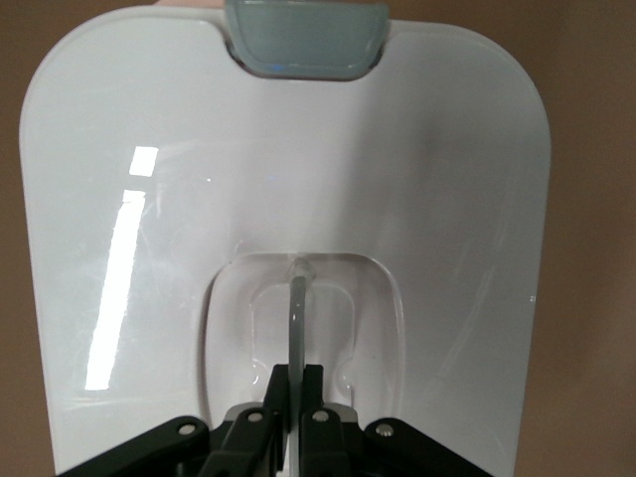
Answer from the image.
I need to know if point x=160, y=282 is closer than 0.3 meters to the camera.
yes
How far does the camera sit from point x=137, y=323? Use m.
0.179
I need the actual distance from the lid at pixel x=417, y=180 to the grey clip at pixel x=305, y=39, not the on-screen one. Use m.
0.076
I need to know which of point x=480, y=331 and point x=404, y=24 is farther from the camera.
point x=480, y=331
